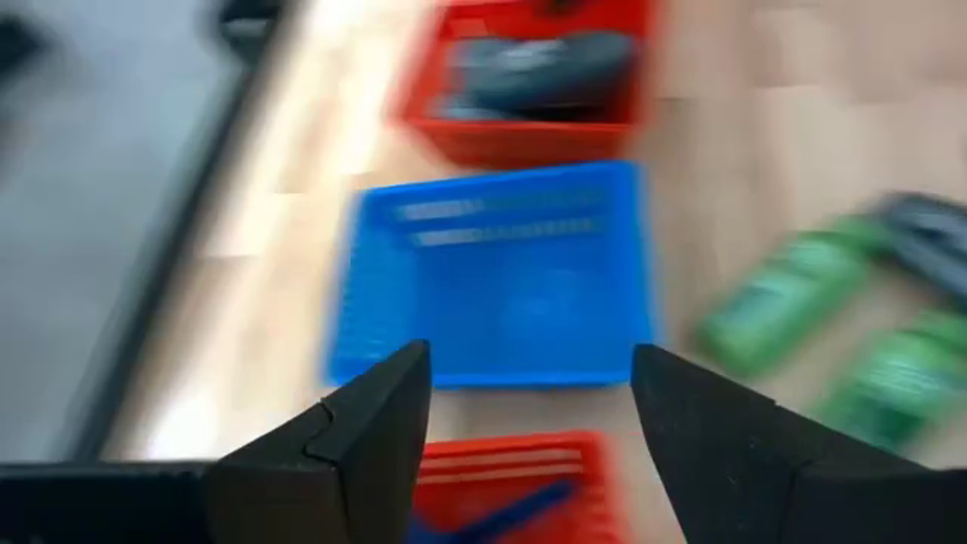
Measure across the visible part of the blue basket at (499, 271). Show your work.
Physical size ~ 15.2 cm
Opposite edges: (343, 283), (649, 271)
Size in the image = sqrt((649 - 343)**2 + (283 - 271)**2) = 306 px
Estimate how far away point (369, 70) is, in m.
0.44
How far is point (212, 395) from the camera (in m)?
0.29
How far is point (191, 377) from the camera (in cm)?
30.2
